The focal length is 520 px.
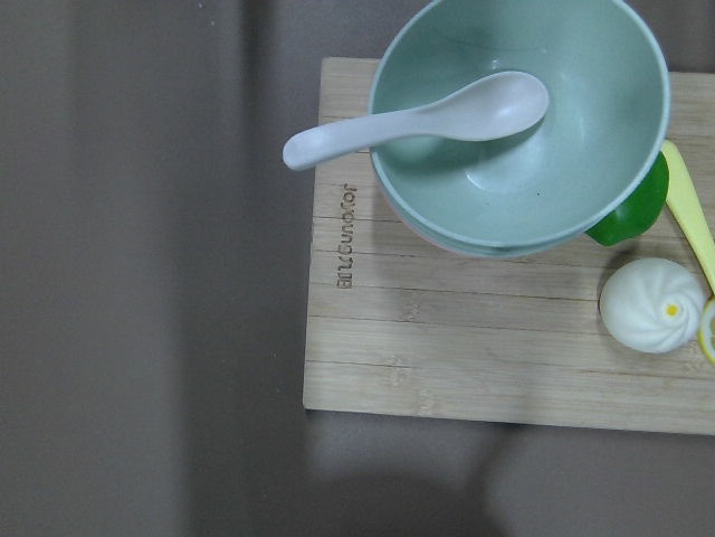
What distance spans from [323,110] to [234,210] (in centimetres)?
9.3

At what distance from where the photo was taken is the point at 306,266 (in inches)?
14.18

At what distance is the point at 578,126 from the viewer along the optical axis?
0.889 ft

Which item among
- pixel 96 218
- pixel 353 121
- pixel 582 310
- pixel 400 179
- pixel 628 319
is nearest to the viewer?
pixel 353 121

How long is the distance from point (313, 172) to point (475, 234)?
0.142 meters

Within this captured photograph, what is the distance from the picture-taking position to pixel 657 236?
0.340 meters

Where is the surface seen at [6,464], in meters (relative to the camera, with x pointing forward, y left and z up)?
(0.372, 0.256, -0.143)

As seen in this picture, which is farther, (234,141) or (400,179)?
(234,141)

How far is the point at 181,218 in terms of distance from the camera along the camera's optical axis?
36.4 centimetres

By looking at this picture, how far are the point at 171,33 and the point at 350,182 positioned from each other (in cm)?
16.7

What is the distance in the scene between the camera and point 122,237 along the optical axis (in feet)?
1.200

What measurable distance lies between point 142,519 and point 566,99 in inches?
15.35

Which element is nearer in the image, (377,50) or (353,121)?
(353,121)

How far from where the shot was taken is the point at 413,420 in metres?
0.359

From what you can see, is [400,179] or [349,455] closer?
[400,179]

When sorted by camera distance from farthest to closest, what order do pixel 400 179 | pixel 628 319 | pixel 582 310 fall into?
pixel 582 310 → pixel 628 319 → pixel 400 179

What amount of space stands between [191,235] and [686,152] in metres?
0.338

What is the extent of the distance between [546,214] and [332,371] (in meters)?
0.173

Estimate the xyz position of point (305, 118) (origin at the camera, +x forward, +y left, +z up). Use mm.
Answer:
(359, 37, 103)

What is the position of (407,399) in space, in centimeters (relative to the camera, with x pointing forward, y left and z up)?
(34.8, -3.3, -9.0)

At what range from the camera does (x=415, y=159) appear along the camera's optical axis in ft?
0.930

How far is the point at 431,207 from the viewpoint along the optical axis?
273 mm

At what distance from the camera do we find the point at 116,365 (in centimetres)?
36.7
